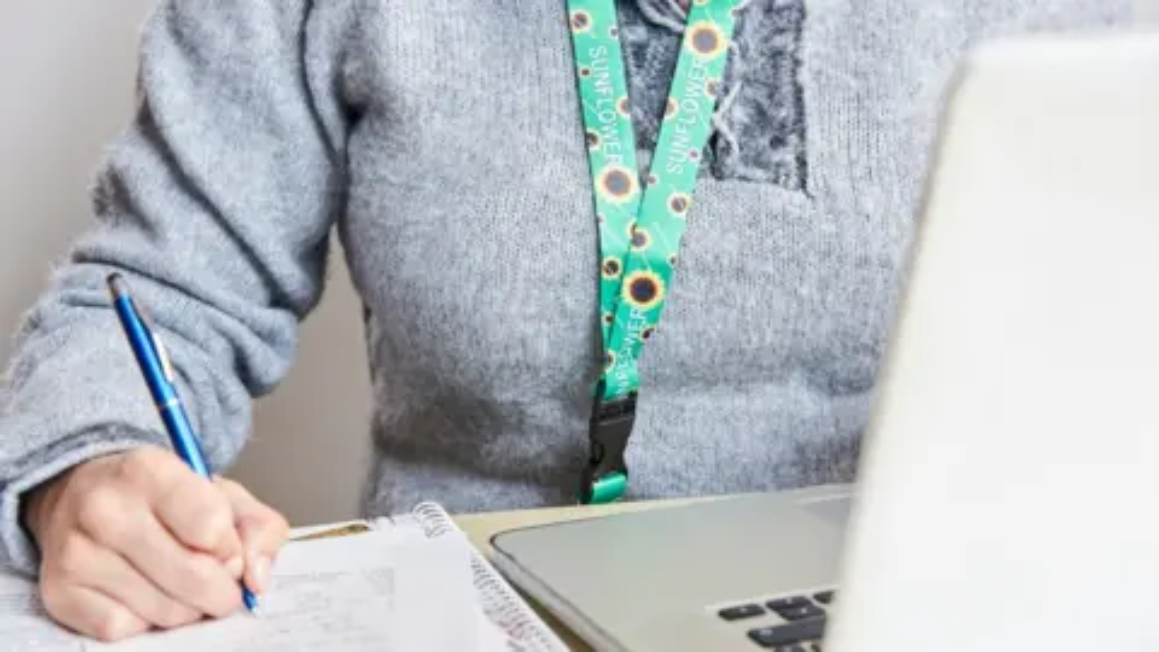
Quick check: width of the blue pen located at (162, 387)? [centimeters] Best guess: 0.9cm.
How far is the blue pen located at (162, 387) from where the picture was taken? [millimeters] That's 724mm.
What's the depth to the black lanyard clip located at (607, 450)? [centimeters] Roughly 90.2cm from the viewpoint.
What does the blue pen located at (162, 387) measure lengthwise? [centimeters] 12.3cm.
